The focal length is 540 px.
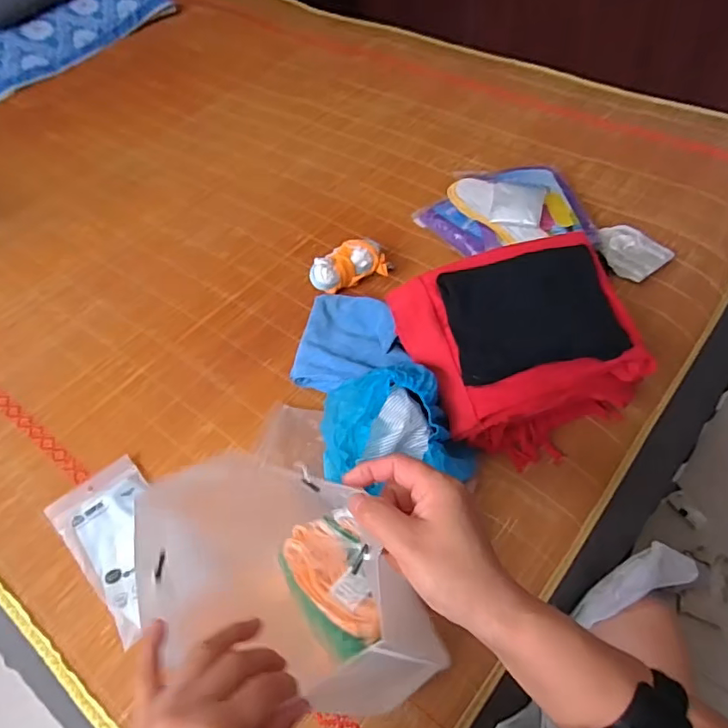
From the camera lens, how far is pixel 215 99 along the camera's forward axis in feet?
4.605

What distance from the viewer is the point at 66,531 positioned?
2.168 ft

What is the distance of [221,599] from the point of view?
0.503m

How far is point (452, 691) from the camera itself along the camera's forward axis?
51.9 centimetres

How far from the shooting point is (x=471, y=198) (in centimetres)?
93.3

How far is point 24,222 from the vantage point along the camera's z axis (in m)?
1.130

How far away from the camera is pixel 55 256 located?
1.043 m

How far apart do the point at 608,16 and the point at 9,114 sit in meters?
1.734

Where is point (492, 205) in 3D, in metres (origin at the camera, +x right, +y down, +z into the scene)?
(0.209, -0.245, 0.900)

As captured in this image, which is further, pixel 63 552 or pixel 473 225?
pixel 473 225

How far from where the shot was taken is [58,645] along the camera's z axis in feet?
1.920

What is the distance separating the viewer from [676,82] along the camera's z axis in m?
1.745

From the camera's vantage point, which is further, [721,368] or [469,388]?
[721,368]

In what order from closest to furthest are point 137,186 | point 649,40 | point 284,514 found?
point 284,514
point 137,186
point 649,40

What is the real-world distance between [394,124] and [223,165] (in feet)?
1.239

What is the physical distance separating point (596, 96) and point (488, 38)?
3.325 ft

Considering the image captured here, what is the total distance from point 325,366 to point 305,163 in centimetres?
60.0

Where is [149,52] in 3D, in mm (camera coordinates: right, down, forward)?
(-562, -803, 1596)

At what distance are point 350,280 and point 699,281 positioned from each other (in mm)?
564

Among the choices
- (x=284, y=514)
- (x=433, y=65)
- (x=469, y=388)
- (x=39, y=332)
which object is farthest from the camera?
(x=433, y=65)

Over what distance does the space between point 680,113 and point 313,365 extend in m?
1.007

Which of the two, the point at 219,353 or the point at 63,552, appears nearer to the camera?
the point at 63,552

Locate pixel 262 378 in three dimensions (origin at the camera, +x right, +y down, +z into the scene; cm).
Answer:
(-14.5, 2.8, 79.5)
